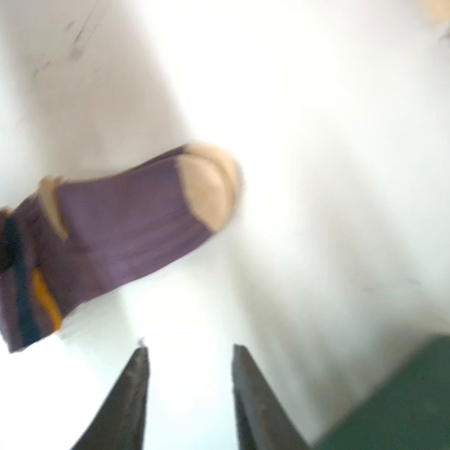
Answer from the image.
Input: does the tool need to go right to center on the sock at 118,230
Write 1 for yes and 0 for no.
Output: 0
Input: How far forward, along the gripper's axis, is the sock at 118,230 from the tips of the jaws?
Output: About 5.2 inches
